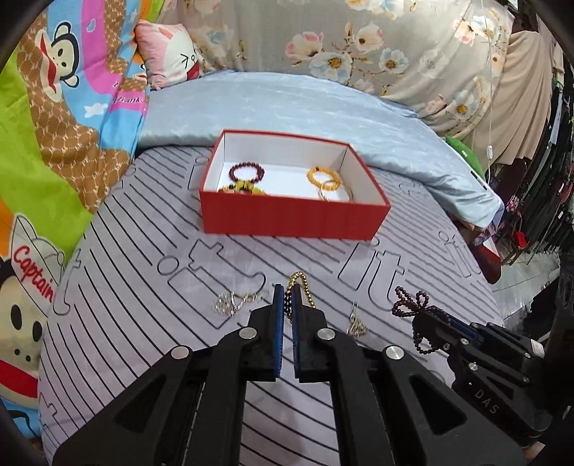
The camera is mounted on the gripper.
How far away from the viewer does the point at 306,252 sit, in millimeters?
267 mm

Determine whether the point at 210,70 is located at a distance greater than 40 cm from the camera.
Yes

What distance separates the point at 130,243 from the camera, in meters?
0.226 m

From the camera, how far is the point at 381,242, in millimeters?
303 mm

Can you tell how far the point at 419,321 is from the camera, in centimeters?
14.0 cm

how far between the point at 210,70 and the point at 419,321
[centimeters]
127.3 cm

